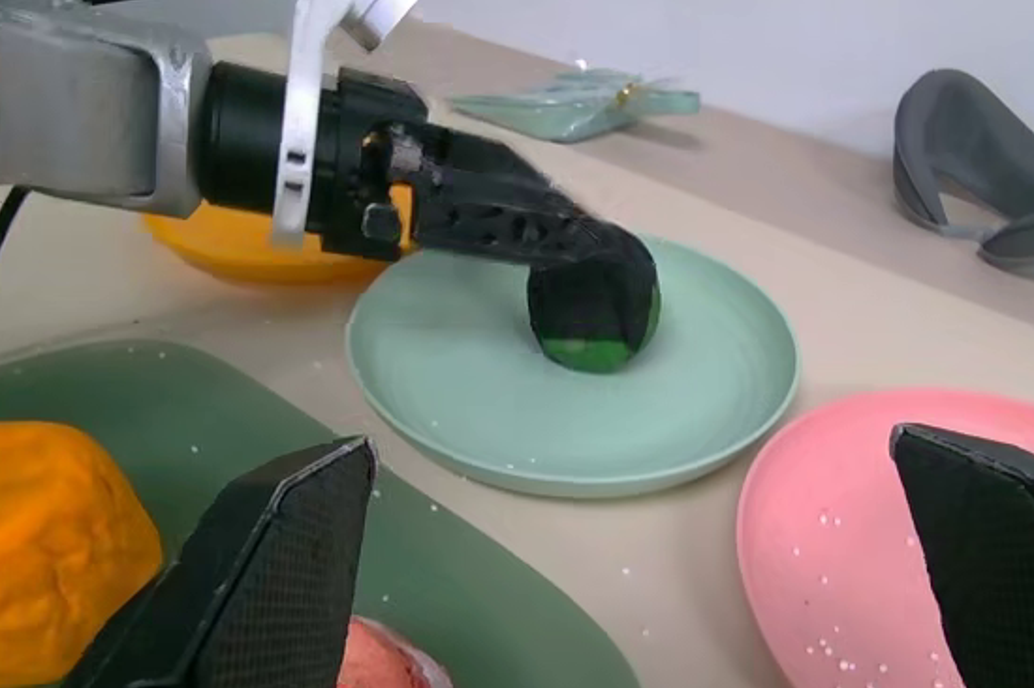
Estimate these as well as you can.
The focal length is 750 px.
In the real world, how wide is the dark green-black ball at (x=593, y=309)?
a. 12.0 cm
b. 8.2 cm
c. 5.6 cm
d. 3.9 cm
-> c. 5.6 cm
